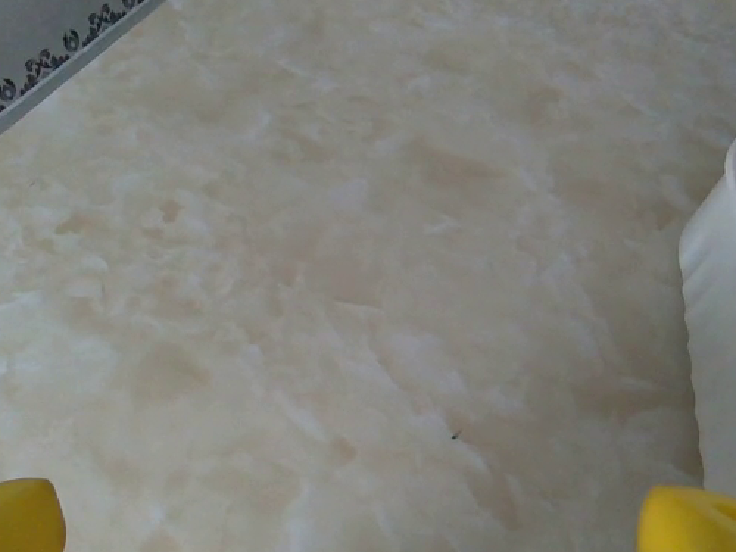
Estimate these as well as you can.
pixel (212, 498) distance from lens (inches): 9
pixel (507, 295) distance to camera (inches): 11
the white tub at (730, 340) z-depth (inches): 9
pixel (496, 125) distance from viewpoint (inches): 13
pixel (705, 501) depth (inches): 3
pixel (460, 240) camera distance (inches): 12
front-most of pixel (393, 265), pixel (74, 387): pixel (74, 387)
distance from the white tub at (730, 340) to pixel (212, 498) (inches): 8
